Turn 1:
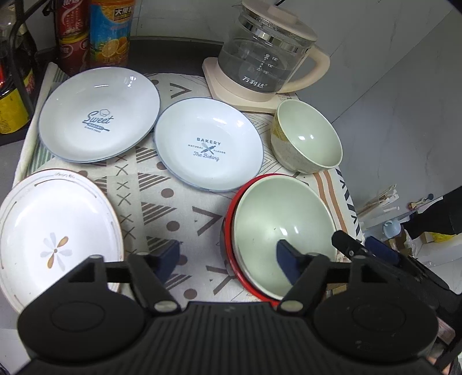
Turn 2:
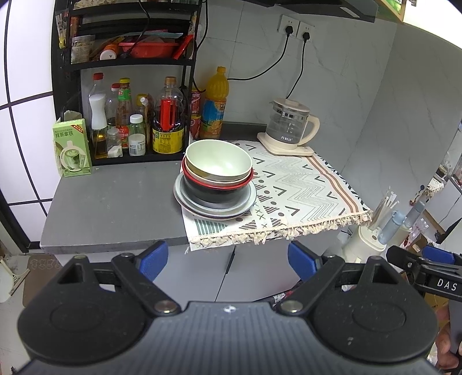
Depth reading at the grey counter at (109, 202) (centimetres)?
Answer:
47.2 cm from the camera.
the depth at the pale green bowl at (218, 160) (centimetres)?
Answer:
The pale green bowl at (218, 160) sits about 52.7 cm away.
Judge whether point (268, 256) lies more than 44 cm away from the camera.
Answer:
Yep.
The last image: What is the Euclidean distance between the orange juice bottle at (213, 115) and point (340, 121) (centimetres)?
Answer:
76.0 cm or so.
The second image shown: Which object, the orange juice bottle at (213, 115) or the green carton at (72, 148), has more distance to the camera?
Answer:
It's the orange juice bottle.
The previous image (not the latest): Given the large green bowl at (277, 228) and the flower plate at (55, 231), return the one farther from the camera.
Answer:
I'd go with the large green bowl.
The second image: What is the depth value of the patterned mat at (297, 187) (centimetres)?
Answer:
65.2 cm, roughly.
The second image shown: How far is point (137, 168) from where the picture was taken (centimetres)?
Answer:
I'd estimate 58.7 cm.
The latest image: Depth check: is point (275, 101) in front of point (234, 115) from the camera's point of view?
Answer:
Yep.
